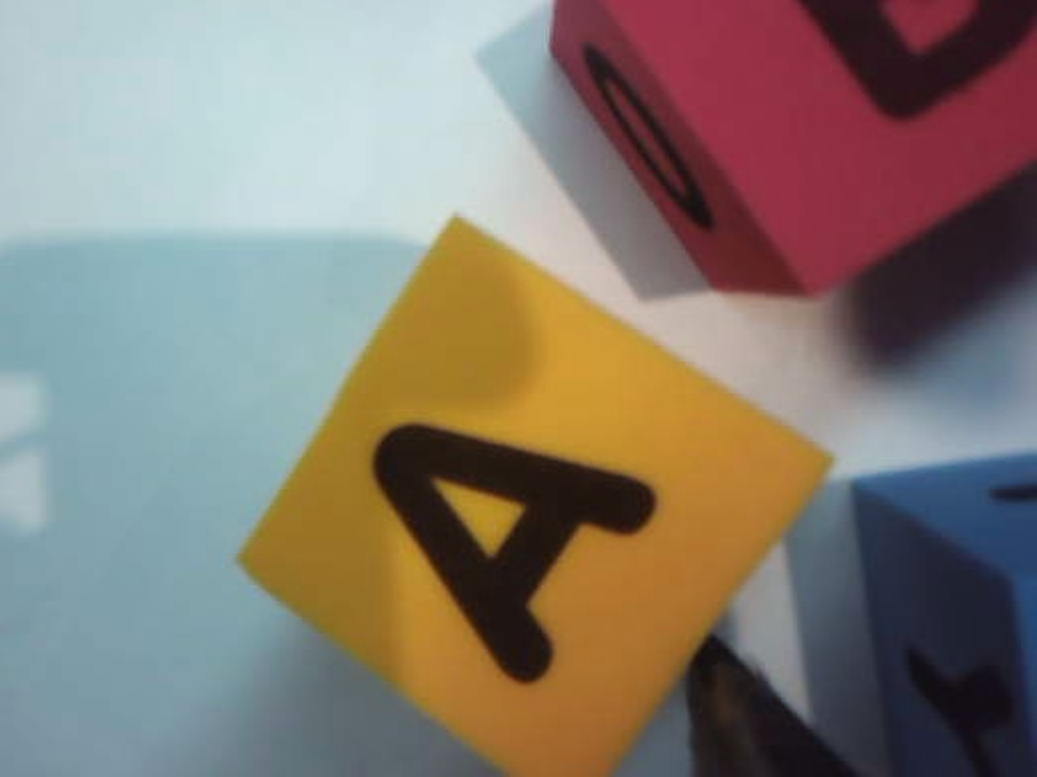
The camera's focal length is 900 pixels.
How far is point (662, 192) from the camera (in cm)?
13.6
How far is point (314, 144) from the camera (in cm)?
15.7
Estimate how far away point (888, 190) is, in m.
0.098
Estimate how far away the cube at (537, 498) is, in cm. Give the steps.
Real span ≈ 4.9 cm
Opposite edges: (409, 698), (642, 337)
Span in pixels = sqrt((642 - 409)^2 + (698 - 337)^2) = 430 px
Distance from the camera = focal length * real span / span in pixels = 900 * 4.9 / 430 = 10.3 cm
